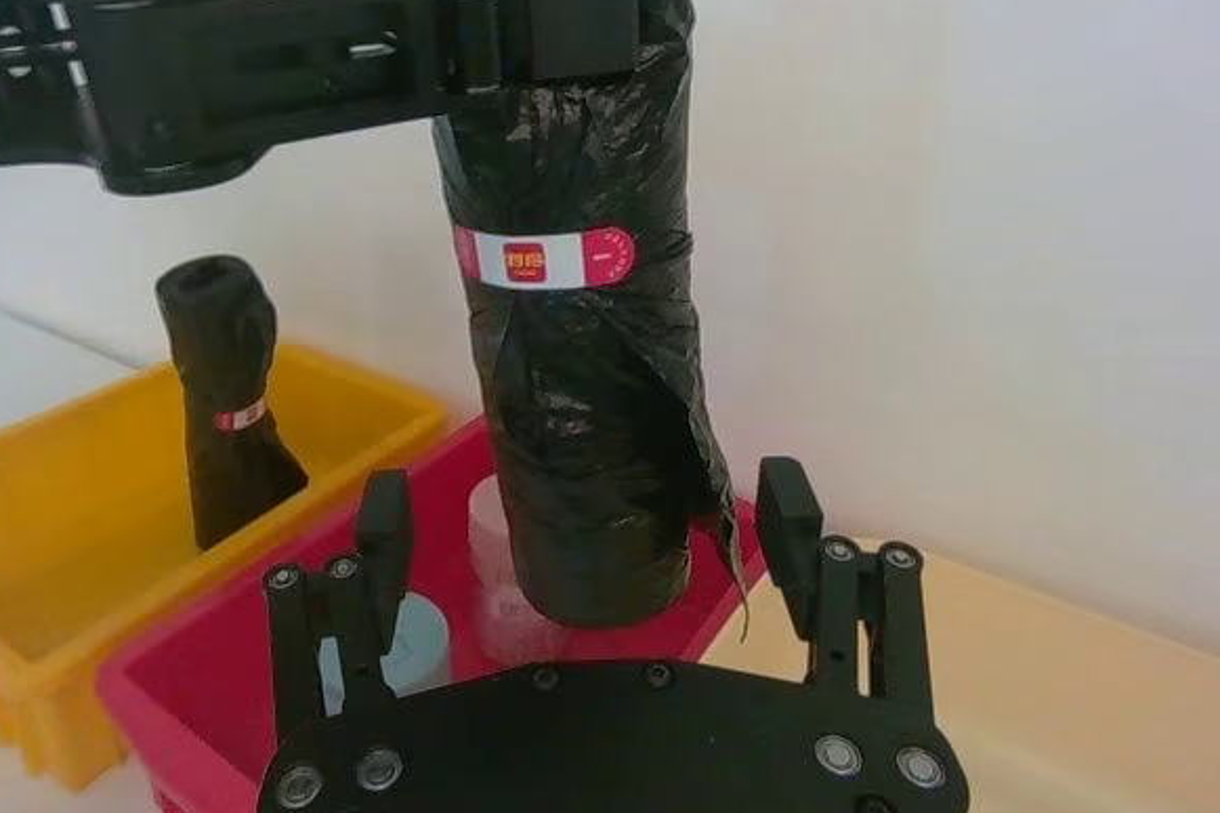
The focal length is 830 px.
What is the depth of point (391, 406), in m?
0.478
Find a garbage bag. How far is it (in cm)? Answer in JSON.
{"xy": [563, 173], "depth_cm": 13.4}
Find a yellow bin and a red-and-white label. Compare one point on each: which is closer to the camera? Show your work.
Yellow bin: at (32, 547), depth ≈ 43.9 cm
Red-and-white label: at (597, 257), depth ≈ 13.7 cm
Comparison: 13.7 < 43.9
Closer to the camera: red-and-white label
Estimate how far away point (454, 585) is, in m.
0.420
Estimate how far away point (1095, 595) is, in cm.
34.4
